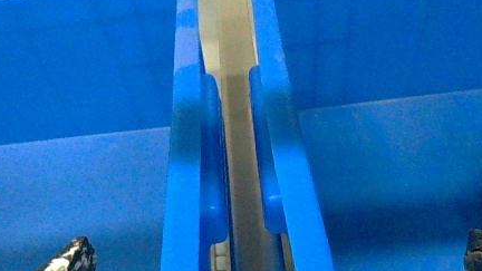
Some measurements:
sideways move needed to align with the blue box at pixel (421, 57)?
It comes to 0.151 meters right.

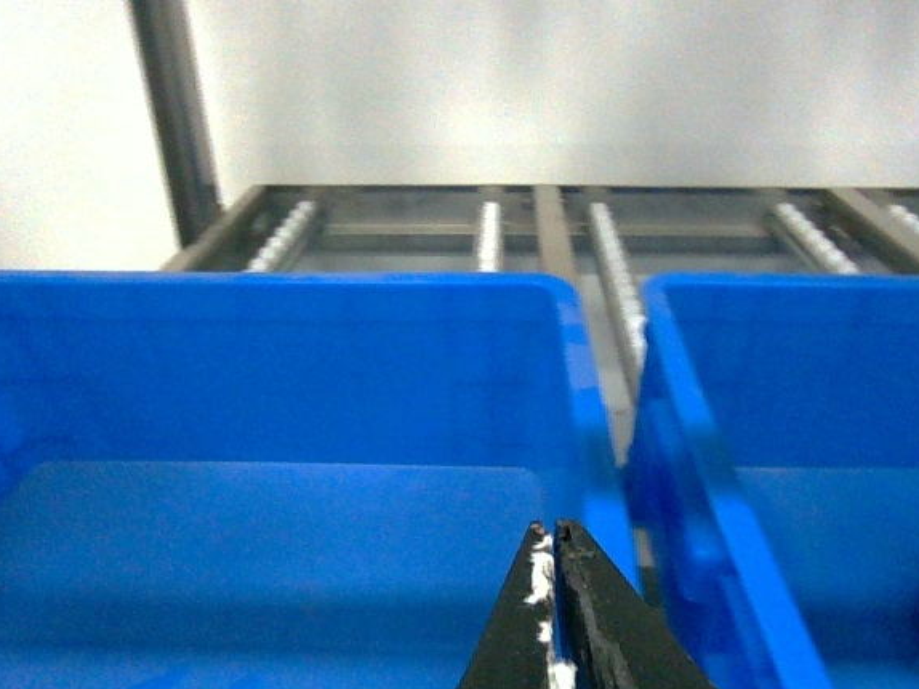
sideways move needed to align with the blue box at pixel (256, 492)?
It comes to 0.178 meters left.

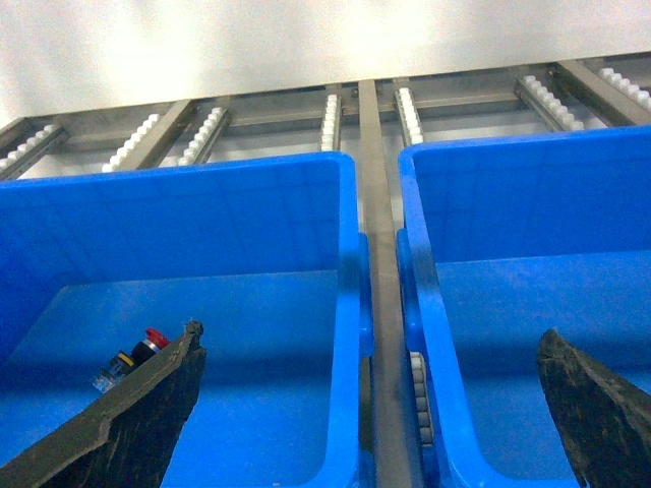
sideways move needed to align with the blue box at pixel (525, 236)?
It comes to 0.207 meters right.

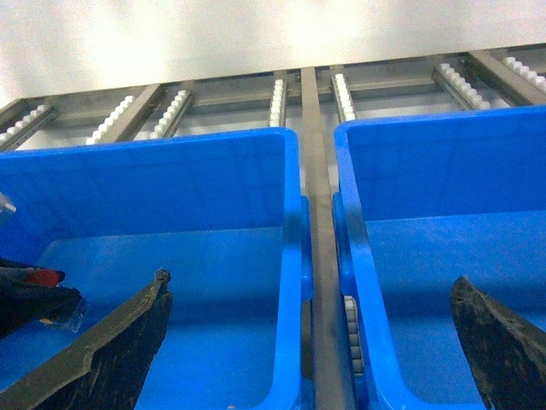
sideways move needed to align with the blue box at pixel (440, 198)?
It comes to 0.206 meters right.

